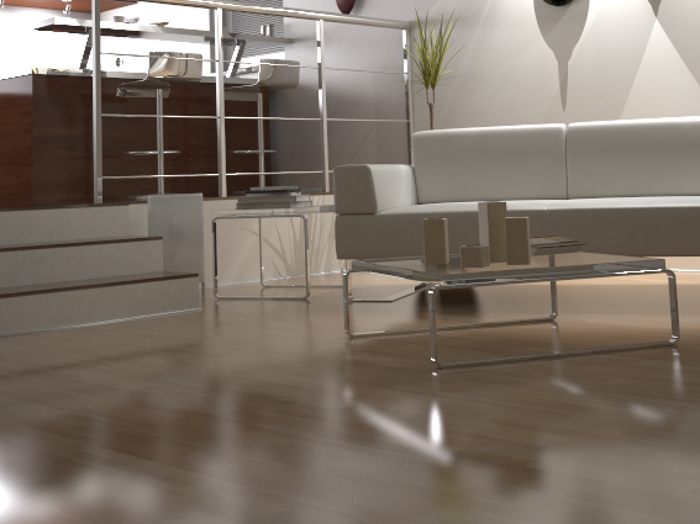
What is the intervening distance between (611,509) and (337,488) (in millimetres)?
449

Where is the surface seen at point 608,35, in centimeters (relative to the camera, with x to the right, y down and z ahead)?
(139, -121, 571)

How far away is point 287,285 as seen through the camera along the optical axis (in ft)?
17.9

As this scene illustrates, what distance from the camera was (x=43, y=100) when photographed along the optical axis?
6276 millimetres

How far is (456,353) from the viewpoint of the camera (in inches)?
129

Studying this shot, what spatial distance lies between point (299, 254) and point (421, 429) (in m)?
3.75

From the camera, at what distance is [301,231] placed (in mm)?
6047

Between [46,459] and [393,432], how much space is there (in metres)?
0.69

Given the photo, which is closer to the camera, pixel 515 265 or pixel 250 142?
pixel 515 265

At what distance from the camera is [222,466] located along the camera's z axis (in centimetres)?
209

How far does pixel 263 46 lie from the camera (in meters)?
7.50

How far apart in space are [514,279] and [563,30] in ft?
10.4

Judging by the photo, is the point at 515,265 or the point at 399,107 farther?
the point at 399,107

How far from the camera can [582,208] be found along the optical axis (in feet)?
13.9

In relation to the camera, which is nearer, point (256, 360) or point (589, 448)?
point (589, 448)

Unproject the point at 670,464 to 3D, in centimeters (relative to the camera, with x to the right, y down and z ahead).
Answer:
(56, 34, 201)

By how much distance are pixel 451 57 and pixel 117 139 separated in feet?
6.96

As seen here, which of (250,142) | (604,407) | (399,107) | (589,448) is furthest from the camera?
(250,142)

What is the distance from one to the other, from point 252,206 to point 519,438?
2942 mm

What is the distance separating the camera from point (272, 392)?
2.77m

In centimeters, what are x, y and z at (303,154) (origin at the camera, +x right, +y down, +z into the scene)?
(-32, -74, 744)

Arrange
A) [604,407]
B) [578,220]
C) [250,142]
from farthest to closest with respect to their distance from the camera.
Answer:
1. [250,142]
2. [578,220]
3. [604,407]

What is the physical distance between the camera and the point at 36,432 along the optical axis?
242cm
